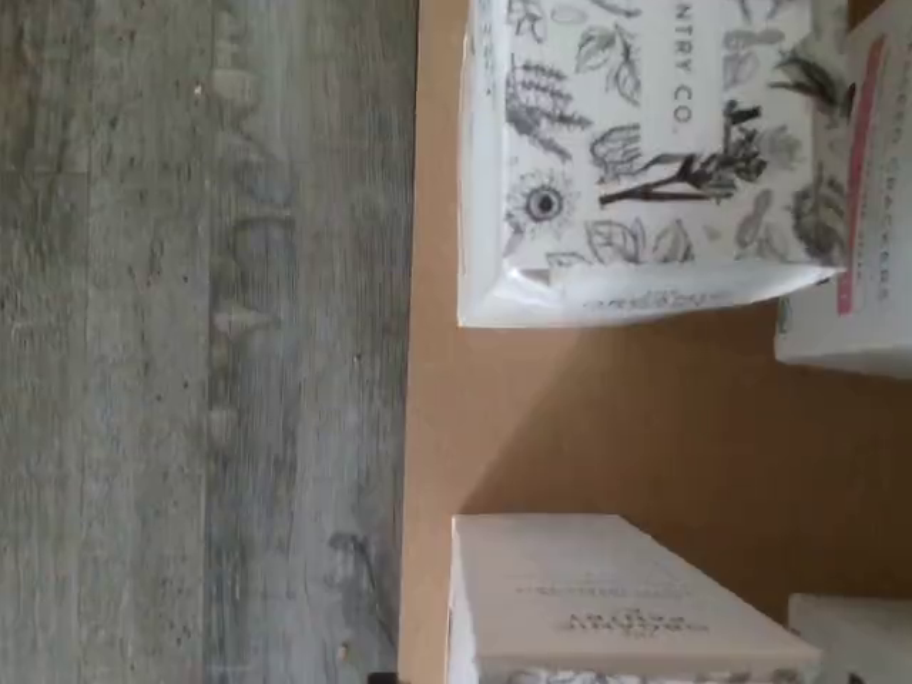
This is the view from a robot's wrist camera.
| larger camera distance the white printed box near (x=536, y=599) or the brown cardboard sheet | the brown cardboard sheet |
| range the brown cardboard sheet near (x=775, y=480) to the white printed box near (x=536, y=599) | 178 millimeters |
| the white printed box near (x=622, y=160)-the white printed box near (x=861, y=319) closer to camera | the white printed box near (x=622, y=160) |
